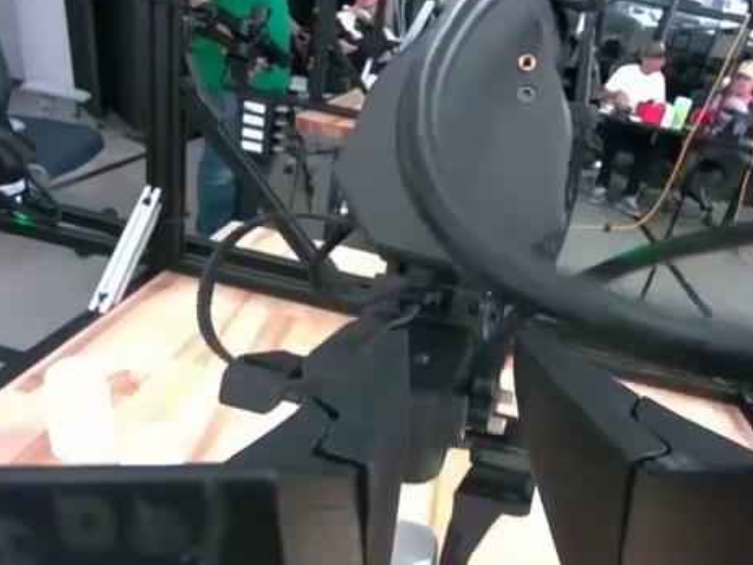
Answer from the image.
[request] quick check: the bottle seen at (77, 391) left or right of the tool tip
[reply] left
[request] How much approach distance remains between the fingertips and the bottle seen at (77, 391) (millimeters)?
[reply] 227 mm
